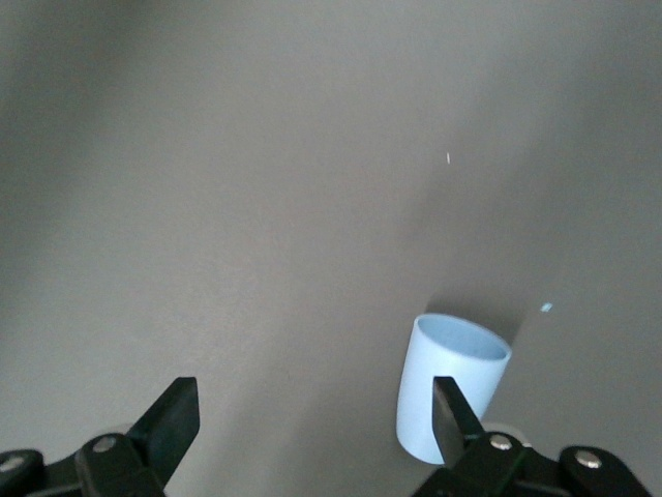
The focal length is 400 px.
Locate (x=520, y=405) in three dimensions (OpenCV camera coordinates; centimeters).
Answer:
(17.2, 14.3, 36.6)

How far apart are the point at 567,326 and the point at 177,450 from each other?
0.342 metres

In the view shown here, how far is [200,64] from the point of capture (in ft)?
1.152

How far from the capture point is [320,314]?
1.215 feet

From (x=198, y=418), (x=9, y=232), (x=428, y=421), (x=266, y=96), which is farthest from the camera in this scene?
(x=9, y=232)

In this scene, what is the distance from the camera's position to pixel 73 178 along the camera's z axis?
1.223 ft

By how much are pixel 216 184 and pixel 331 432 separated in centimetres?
25.7

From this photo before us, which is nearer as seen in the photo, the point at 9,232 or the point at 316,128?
the point at 316,128

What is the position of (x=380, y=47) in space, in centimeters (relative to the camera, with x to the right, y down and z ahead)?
(3.9, -17.2, 33.8)

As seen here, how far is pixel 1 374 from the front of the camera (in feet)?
1.324

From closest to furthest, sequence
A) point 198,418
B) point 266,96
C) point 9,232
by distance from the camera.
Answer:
1. point 198,418
2. point 266,96
3. point 9,232

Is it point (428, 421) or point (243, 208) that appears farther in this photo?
point (243, 208)

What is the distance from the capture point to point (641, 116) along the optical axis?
328mm

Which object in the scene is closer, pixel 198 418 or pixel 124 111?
pixel 198 418

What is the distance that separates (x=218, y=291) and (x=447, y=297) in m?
0.210

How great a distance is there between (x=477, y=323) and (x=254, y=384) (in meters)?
0.216

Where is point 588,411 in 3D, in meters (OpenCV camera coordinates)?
(0.232, 0.147, 0.361)

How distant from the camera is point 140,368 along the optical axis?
391 millimetres

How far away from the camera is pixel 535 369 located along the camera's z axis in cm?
36.1

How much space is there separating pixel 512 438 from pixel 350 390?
28.7cm

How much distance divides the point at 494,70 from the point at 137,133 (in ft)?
1.046

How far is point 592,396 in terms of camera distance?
35.9cm

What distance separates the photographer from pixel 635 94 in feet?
1.072
